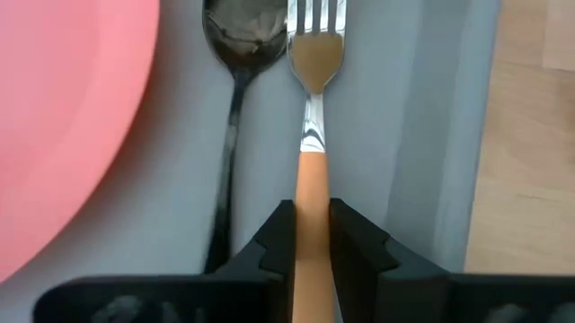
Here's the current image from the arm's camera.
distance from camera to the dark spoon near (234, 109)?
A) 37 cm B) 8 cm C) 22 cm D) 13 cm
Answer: D
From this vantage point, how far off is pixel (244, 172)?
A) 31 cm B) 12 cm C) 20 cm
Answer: B
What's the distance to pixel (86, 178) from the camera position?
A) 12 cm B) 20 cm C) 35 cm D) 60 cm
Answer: A
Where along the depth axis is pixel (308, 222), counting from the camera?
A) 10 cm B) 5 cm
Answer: A
